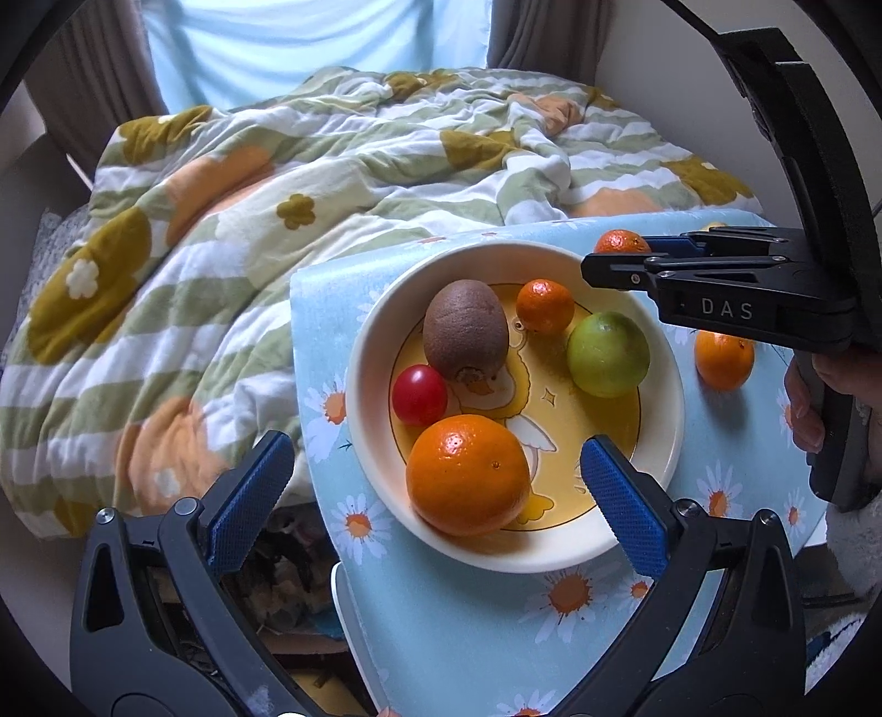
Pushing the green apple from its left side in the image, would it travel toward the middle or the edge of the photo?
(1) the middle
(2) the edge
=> 2
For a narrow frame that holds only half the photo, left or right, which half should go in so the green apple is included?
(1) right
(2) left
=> 1
